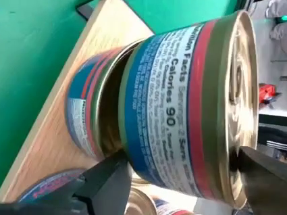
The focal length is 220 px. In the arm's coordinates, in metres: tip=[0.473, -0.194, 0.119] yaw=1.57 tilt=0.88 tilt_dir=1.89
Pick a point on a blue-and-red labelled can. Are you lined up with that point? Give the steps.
Blue-and-red labelled can: pixel (181, 112)
Spot straight below the gripper: (72, 132)
Error right in the picture ≈ -0.021 m, ignoring height (the point only appears right of the landing spot because of the viewpoint)
Error up in the picture ≈ 0.025 m
Picture right, in the arm's axes = (cos(yaw), sin(yaw)) = (cos(1.57), sin(1.57)) = (0.001, 1.000)
Picture up, in the arm's axes = (-sin(yaw), cos(yaw)) = (-1.000, 0.001)
Move = error right × picture right + error up × picture up = -0.021 × (0.001, 1.000) + 0.025 × (-1.000, 0.001) = (-0.025, -0.021) m
Goal = tip + move = (0.473, -0.194) + (-0.025, -0.021) = (0.448, -0.215) m
Length of the move = √((-0.025)² + (-0.021)²) = 0.033 m
Lined up (within 0.02 m)? 0.033 ≥ 0.02, so no
